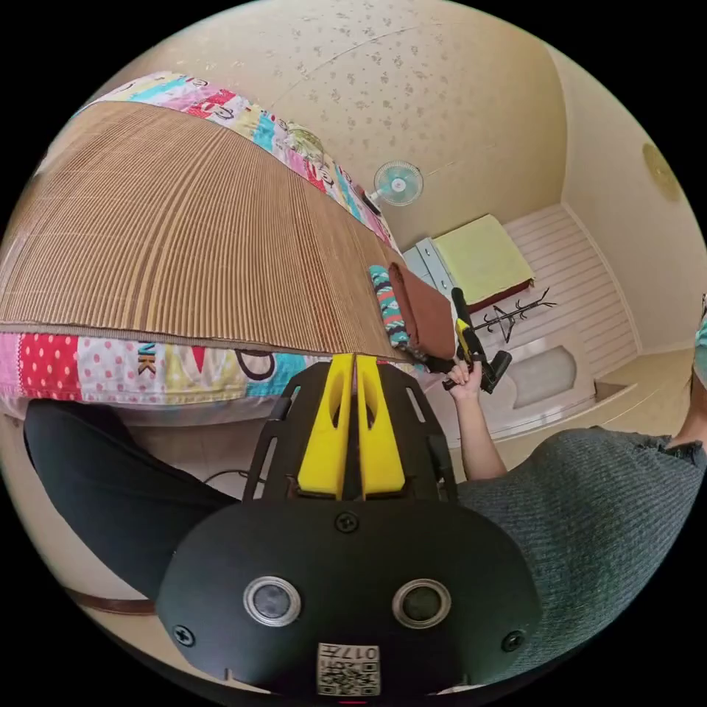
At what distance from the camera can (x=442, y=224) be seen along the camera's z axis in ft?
7.03

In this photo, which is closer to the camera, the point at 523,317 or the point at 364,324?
the point at 364,324

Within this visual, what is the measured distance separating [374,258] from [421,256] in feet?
5.77

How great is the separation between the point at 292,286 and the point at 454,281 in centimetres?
229.6

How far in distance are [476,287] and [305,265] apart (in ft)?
7.54

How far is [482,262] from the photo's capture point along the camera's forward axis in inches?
80.73

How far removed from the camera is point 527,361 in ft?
6.83

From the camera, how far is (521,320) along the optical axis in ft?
6.84

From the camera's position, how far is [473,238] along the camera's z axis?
209.3cm

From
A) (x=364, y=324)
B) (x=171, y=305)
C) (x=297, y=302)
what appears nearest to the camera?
(x=171, y=305)

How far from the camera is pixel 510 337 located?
2.17 metres

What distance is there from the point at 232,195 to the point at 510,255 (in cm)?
274.0

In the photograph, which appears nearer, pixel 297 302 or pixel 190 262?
pixel 190 262

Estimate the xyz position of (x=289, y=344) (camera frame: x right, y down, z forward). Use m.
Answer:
(-0.120, -0.030, 0.367)

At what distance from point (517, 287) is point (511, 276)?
0.16 m

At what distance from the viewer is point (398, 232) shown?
2.17m

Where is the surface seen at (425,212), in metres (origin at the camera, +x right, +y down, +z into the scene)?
(0.781, -1.671, 1.923)

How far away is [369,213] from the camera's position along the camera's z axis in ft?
4.16

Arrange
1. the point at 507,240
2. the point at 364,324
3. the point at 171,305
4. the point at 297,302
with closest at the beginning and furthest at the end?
1. the point at 171,305
2. the point at 297,302
3. the point at 364,324
4. the point at 507,240

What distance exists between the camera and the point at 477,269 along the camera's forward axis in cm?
208.2

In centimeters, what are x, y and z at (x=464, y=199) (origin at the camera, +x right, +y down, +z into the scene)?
(124.3, -185.3, 176.4)

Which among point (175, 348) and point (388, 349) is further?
point (388, 349)

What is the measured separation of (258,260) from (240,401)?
0.28m
